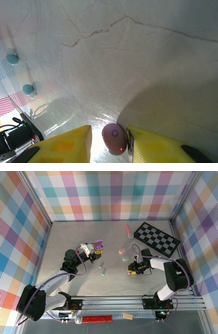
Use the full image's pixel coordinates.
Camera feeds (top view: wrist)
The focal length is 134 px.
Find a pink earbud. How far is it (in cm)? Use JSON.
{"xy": [114, 138], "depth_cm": 9.1}
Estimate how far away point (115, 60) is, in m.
0.07
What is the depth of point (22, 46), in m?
0.18
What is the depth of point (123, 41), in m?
0.07
